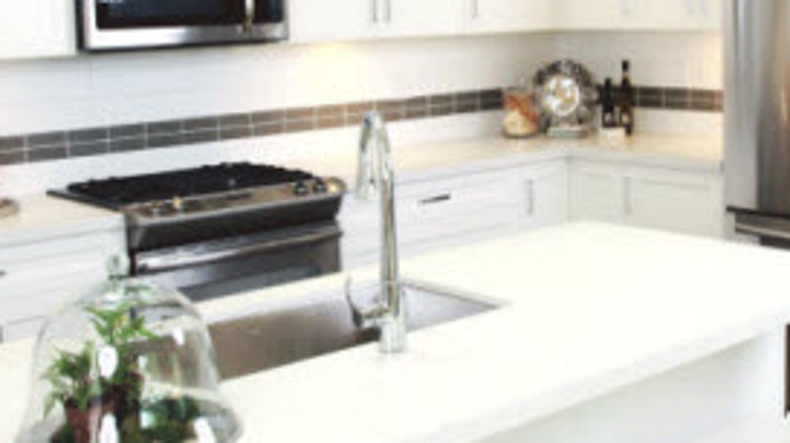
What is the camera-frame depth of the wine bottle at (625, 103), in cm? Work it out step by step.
Edges: (626, 59), (626, 137)
Actual size parallel to the image plane: about 34.4 cm
Apparent size = 137 - 59 = 78 px
Focal length: about 1210 px
Depth = focal length * actual size / apparent size = 1210 * 34.4 / 78 = 533.6 cm
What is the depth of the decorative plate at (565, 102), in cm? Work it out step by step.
Edges: (565, 59), (565, 135)
Actual size parallel to the image plane: about 33.5 cm
Apparent size = 135 - 59 = 76 px
Depth = focal length * actual size / apparent size = 1210 * 33.5 / 76 = 533.4 cm
